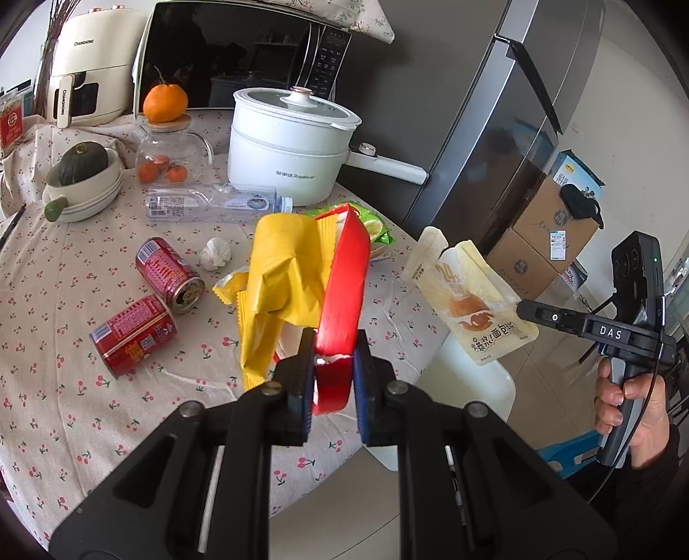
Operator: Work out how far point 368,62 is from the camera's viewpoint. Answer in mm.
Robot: Roughly 629 mm.
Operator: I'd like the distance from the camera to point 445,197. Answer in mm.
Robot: Its depth is about 569 mm.
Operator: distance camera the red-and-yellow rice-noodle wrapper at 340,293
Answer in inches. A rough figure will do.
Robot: 4 in or so.
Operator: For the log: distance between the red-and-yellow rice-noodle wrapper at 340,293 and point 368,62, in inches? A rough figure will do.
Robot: They're about 33 in apart.
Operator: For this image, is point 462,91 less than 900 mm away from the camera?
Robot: Yes.
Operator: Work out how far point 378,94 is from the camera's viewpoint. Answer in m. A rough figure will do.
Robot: The depth is 0.64 m.
